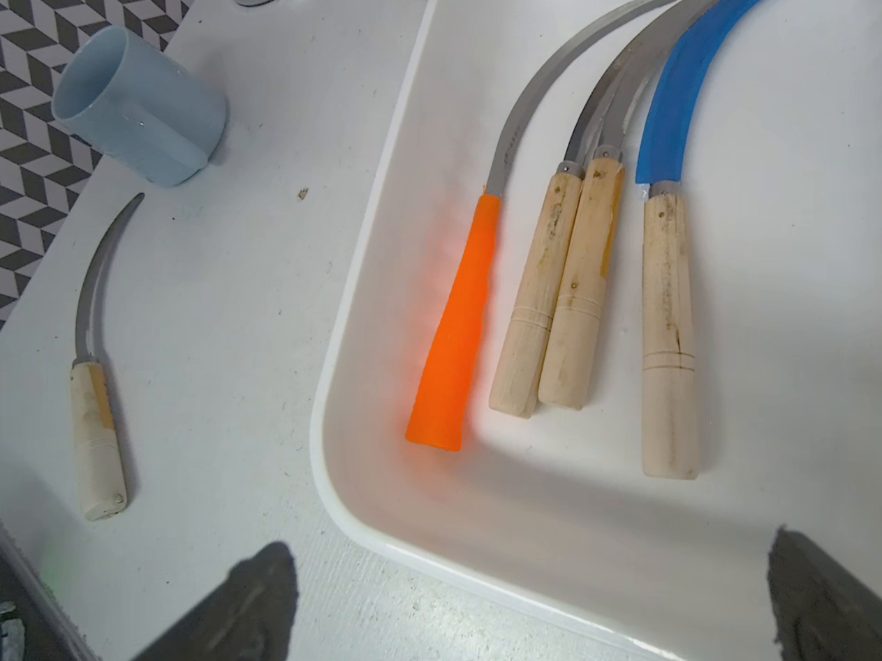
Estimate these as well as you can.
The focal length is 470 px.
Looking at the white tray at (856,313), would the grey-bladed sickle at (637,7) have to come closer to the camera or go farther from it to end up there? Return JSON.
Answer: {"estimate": "closer"}
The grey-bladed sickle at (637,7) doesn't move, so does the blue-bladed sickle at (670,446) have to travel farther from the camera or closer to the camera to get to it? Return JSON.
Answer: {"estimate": "farther"}
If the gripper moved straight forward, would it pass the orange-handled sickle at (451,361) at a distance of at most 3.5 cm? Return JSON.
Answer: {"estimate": false}
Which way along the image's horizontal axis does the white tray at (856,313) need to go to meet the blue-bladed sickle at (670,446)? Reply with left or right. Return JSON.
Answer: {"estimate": "left"}
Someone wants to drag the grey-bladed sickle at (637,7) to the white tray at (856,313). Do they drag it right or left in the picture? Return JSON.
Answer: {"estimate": "right"}
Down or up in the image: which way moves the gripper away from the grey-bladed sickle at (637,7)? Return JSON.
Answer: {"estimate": "down"}
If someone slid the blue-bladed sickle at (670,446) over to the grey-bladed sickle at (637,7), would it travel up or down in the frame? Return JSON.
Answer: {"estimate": "up"}
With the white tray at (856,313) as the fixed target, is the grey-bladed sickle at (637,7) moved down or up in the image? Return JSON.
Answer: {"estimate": "down"}
